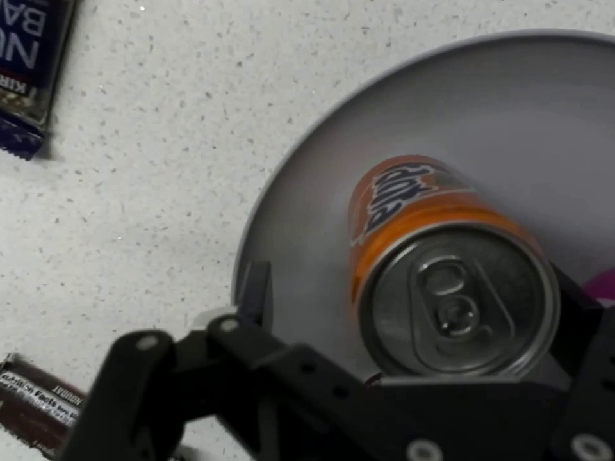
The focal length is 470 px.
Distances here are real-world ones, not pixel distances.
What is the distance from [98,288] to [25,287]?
4.0 centimetres

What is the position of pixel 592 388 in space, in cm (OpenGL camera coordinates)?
(5.2, -2.9, -8.6)

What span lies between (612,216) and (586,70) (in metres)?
0.070

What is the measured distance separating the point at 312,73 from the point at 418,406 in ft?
0.524

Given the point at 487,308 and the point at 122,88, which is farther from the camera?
the point at 122,88

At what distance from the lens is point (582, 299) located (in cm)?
12.8

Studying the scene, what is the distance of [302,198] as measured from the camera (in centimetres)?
22.7

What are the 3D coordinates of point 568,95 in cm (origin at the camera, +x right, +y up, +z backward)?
(11.5, 6.0, -20.8)

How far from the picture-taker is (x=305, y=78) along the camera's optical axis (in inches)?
8.29

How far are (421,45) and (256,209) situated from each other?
10.3 centimetres

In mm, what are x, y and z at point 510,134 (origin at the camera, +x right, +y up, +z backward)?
(92, 44, -214)

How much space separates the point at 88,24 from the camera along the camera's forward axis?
208 millimetres

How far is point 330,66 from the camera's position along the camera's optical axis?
20.9cm

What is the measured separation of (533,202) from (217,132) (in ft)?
0.502

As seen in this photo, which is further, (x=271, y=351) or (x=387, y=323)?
(x=387, y=323)

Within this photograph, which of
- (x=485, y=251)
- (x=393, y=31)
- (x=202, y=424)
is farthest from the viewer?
(x=202, y=424)

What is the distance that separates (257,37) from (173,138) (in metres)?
0.061

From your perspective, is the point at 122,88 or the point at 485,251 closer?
the point at 485,251

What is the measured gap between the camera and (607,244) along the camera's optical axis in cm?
22.7

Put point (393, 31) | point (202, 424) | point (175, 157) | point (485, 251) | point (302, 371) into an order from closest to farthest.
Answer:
1. point (302, 371)
2. point (485, 251)
3. point (393, 31)
4. point (175, 157)
5. point (202, 424)

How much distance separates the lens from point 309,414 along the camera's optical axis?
0.083m

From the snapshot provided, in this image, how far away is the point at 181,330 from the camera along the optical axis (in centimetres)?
25.5

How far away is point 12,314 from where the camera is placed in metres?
0.257
